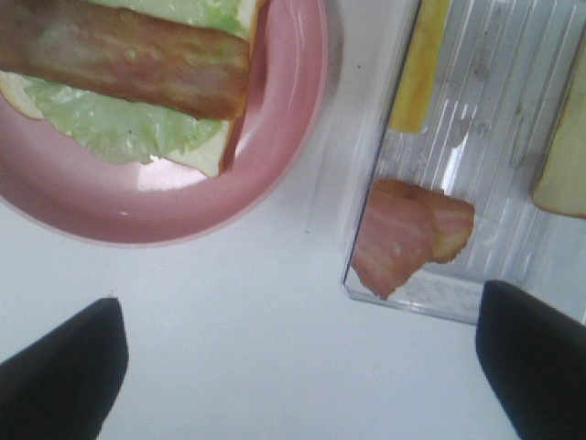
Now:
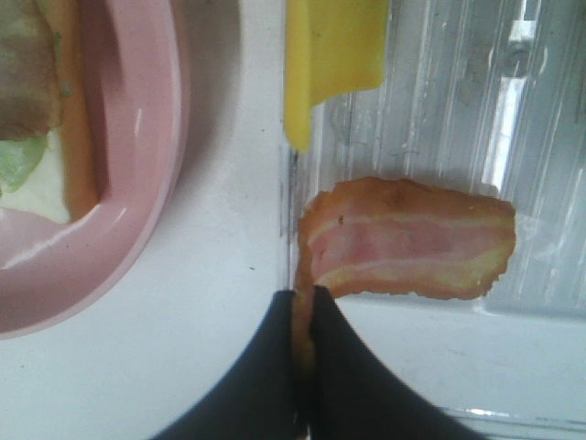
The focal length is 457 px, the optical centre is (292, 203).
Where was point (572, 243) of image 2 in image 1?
[502, 236]
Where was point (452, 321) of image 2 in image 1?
[428, 282]
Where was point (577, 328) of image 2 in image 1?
hidden
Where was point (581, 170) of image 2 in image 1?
[510, 196]
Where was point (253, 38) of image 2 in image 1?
[341, 90]
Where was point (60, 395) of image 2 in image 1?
[132, 322]
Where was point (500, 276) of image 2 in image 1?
[461, 250]
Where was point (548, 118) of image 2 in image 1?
[495, 162]
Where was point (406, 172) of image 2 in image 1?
[416, 181]
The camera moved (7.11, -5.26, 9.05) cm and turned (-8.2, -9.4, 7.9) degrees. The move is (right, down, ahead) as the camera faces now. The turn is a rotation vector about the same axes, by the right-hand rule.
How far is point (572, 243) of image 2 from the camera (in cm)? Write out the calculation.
In image 1: (502, 236)
Lens distortion: small
Without the rotation = (502, 236) rotated by (8.2, 9.4, -7.9) degrees = (601, 133)
Disparity in y = 133 − 243 = -110 px
Pixels from centre = 133 − 203 = -70 px
Depth = (focal length × move down − pixels from centre × move ahead) ÷ disparity = (457 × (-5.26) − (-70) × 9.05) ÷ (-110) = (-2403.82 − (-633.5)) ÷ (-110) = -1770.32 ÷ (-110) = 16.1 cm
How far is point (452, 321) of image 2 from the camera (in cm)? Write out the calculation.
In image 1: (428, 282)
Lens distortion: small
Without the rotation = (428, 282) rotated by (8.2, 9.4, -7.9) degrees = (518, 193)
Disparity in y = 193 − 321 = -128 px
Pixels from centre = 193 − 203 = -10 px
Depth = (focal length × move down − pixels from centre × move ahead) ÷ disparity = (457 × (-5.26) − (-10) × 9.05) ÷ (-128) = (-2403.82 − (-90.5)) ÷ (-128) = -2313.32 ÷ (-128) = 18.1 cm
